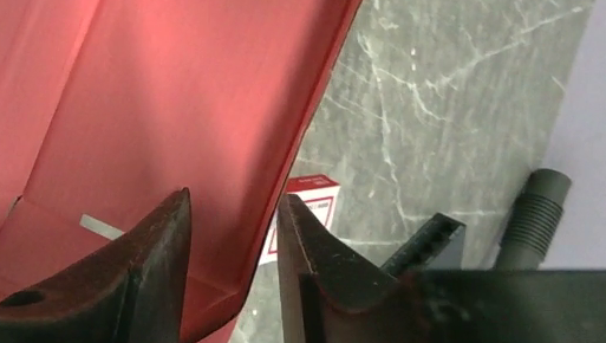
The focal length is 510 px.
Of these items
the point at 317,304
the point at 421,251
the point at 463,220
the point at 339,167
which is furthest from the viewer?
the point at 463,220

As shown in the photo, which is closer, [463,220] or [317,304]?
[317,304]

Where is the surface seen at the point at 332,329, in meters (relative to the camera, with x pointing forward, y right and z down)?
(0.051, 0.003, 0.015)

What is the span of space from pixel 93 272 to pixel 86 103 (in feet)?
0.27

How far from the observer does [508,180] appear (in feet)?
1.79

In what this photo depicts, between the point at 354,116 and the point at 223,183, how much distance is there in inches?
6.14

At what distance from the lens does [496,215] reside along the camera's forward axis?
55.8cm

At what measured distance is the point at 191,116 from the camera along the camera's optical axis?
5.91 inches

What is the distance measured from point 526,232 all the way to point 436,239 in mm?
197

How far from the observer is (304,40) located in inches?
5.84

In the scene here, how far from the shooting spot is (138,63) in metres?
0.15

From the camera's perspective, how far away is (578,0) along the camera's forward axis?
509 mm

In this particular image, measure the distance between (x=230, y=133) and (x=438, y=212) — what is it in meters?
0.32

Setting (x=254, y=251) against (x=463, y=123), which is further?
(x=463, y=123)

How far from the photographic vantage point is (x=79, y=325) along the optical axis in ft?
0.18

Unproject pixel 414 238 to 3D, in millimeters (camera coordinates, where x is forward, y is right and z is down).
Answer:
(410, 84, 51)

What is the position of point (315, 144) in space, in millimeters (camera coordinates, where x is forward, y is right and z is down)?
(275, 6, -14)

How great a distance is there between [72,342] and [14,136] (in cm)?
11.3

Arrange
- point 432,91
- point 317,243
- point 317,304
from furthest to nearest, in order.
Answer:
point 432,91
point 317,243
point 317,304

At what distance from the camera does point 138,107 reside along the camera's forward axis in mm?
151

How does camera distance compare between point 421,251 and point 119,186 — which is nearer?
point 119,186

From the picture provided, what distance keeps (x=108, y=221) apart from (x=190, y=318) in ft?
0.13

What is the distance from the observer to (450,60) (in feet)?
1.17
